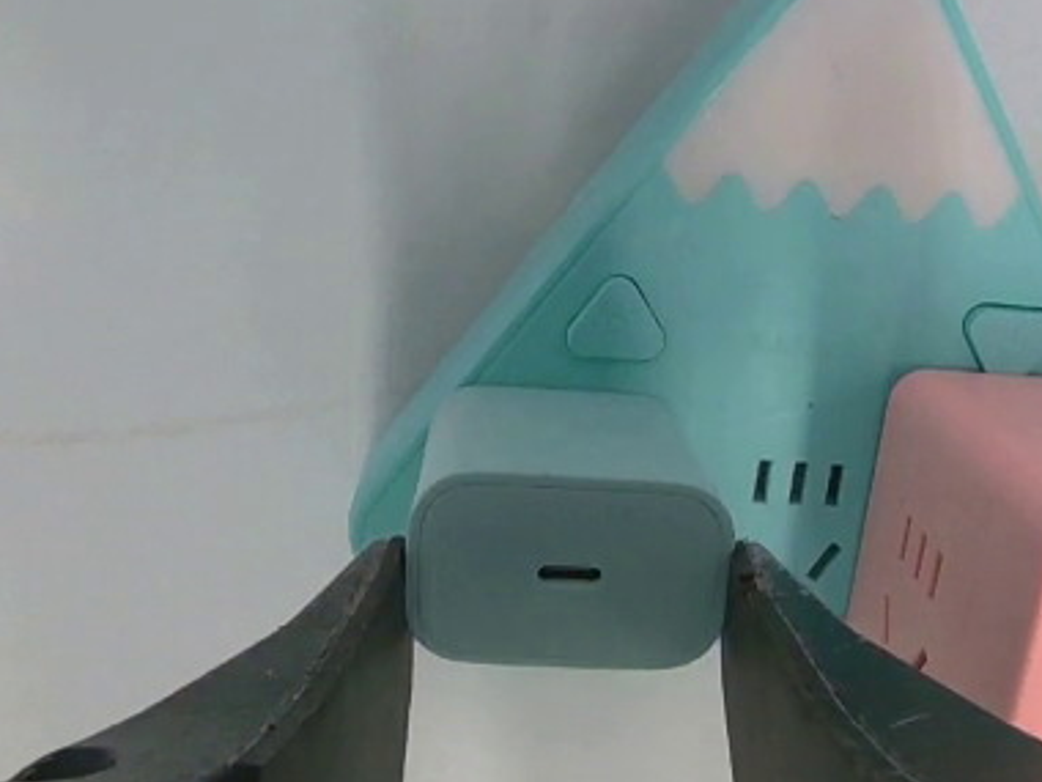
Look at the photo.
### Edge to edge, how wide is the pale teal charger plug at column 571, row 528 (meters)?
Looks like 0.042m.

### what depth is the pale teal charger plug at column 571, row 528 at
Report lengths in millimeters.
Somewhere near 139mm.

